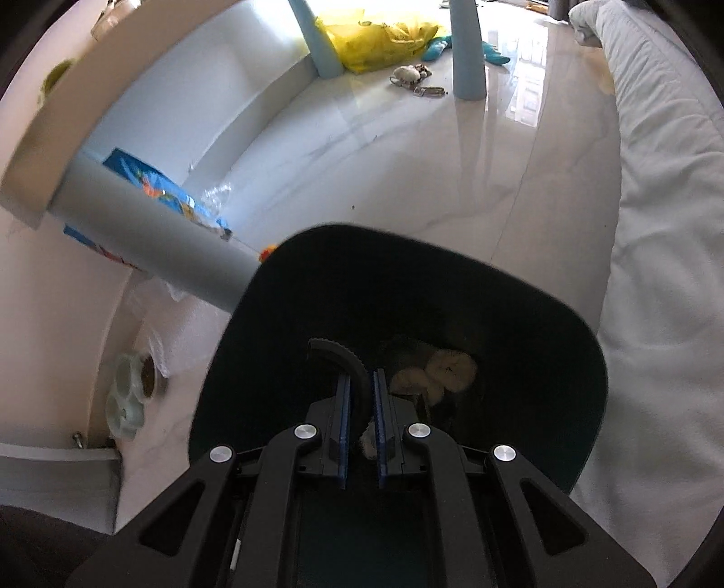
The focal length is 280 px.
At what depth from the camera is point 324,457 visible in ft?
0.234

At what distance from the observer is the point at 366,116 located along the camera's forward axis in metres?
0.555

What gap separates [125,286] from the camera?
20.67 inches

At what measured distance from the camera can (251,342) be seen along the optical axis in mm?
175

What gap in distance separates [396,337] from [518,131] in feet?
1.679

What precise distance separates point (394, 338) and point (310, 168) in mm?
412

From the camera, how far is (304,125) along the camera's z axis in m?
0.604

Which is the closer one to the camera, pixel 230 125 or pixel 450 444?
pixel 450 444

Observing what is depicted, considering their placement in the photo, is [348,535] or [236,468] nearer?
[236,468]

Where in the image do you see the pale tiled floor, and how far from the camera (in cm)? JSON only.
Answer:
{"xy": [385, 158], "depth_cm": 50.5}

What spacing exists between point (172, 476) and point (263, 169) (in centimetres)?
78.9

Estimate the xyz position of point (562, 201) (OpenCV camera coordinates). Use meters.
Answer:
(0.366, -0.192, 0.384)

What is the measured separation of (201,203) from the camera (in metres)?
0.569

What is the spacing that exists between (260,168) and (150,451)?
0.789m

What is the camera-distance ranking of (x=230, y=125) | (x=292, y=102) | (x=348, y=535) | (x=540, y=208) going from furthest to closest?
(x=292, y=102) → (x=230, y=125) → (x=540, y=208) → (x=348, y=535)

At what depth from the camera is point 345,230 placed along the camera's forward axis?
0.510 ft

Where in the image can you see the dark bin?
(407, 289)

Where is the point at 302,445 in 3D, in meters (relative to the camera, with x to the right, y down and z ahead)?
(-0.017, 0.041, 0.073)

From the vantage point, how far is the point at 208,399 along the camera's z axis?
156 millimetres
